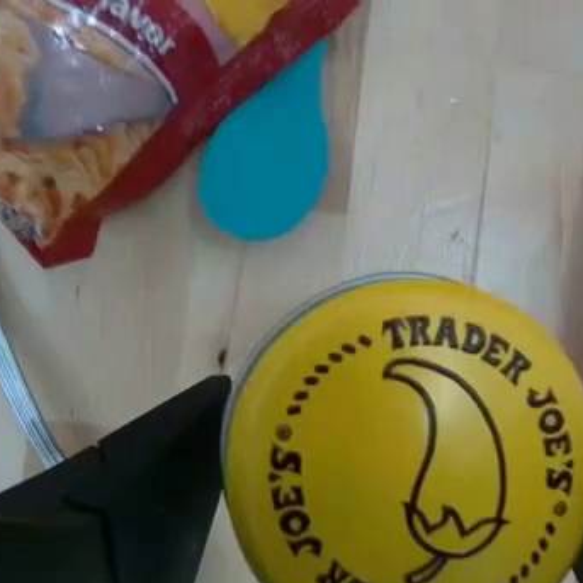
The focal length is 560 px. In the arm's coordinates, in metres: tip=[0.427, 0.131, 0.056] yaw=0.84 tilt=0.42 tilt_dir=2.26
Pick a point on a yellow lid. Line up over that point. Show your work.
Yellow lid: pixel (413, 447)
Spot straight below the gripper: (381, 401)
Error right in the image: about -0.003 m
Error up in the image: about -0.001 m
Image right, in the arm's axes = (cos(yaw), sin(yaw)) = (cos(0.84), sin(0.84)) = (0.667, 0.745)
Image up, in the arm's axes = (-sin(yaw), cos(yaw)) = (-0.745, 0.667)
Move = error right * image right + error up * image up = -0.003 * (0.667, 0.745) + (-0.001) * (-0.745, 0.667) = (-0.001, -0.003) m
Target = tip + move = (0.427, 0.131) + (-0.001, -0.003) = (0.426, 0.128) m
Distance to move = sqrt((-0.001)^2 + (-0.003)^2) = 0.003 m
Lined up before moving (within 0.02 m)? 0.003 < 0.02, so yes
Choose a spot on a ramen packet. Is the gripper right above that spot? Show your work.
Ramen packet: pixel (92, 84)
Spot straight below the gripper: (381, 401)
Error right in the image: about -0.065 m
Error up in the image: about 0.073 m
Image right, in the arm's axes = (cos(yaw), sin(yaw)) = (cos(0.84), sin(0.84)) = (0.667, 0.745)
Image up, in the arm's axes = (-sin(yaw), cos(yaw)) = (-0.745, 0.667)
Move = error right * image right + error up * image up = -0.065 * (0.667, 0.745) + 0.073 * (-0.745, 0.667) = (-0.098, 0.000) m
Target = tip + move = (0.427, 0.131) + (-0.098, 0.000) = (0.329, 0.131) m
Distance to move = sqrt((-0.098)^2 + 0.000^2) = 0.098 m
Lined up (within 0.02 m)? 0.098 >= 0.02, so no
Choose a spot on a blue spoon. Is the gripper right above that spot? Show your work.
Blue spoon: pixel (266, 155)
Spot straight below the gripper: (381, 401)
Error right in the image: about -0.026 m
Error up in the image: about 0.067 m
Image right, in the arm's axes = (cos(yaw), sin(yaw)) = (cos(0.84), sin(0.84)) = (0.667, 0.745)
Image up, in the arm's axes = (-sin(yaw), cos(yaw)) = (-0.745, 0.667)
Move = error right * image right + error up * image up = -0.026 * (0.667, 0.745) + 0.067 * (-0.745, 0.667) = (-0.067, 0.025) m
Target = tip + move = (0.427, 0.131) + (-0.067, 0.025) = (0.360, 0.156) m
Distance to move = sqrt((-0.067)^2 + 0.025^2) = 0.072 m
Lined up (within 0.02 m)? 0.072 >= 0.02, so no
